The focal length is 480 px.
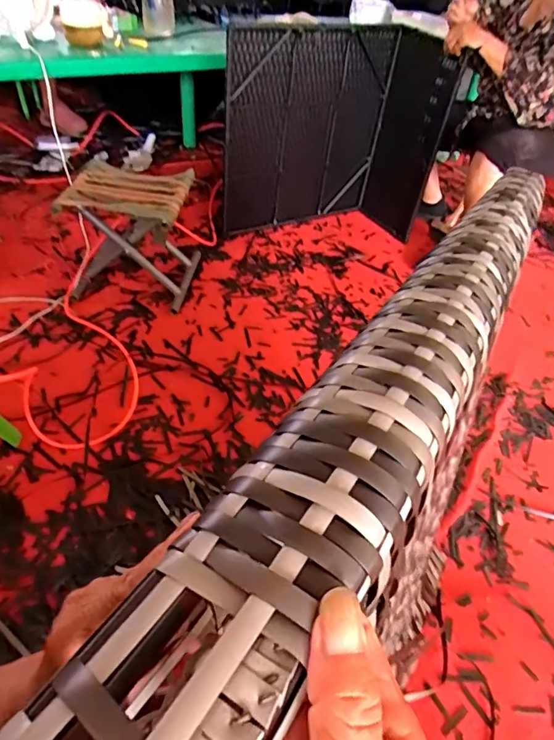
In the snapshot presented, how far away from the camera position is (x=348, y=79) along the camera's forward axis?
1534mm

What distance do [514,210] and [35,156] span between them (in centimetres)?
205.8

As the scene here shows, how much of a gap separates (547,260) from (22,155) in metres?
2.060

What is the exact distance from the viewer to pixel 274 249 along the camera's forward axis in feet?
5.452

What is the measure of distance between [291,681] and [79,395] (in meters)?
1.067

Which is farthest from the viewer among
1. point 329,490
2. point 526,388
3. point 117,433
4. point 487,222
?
point 526,388

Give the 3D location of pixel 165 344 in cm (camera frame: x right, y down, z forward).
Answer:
(-28.4, -6.5, 123.2)

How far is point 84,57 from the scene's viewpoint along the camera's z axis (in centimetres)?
142.4

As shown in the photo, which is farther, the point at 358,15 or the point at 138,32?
the point at 358,15

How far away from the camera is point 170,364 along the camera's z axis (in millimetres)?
1198

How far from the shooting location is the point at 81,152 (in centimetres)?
202.6

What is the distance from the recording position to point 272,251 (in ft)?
5.397

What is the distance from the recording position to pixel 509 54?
1.318 m

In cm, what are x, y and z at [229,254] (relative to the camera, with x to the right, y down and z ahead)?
(-15.8, -38.2, 160.3)

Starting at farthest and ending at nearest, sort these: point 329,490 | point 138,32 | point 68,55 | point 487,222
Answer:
1. point 138,32
2. point 68,55
3. point 487,222
4. point 329,490

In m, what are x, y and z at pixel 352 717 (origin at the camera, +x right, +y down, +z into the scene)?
(0.020, 0.093, 0.130)

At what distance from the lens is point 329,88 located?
5.002 feet

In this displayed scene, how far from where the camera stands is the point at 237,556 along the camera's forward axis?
0.547 ft

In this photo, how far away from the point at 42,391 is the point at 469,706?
100.8cm

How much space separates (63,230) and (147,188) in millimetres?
453

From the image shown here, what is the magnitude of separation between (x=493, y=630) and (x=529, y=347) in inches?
32.59

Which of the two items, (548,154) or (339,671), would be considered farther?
(548,154)
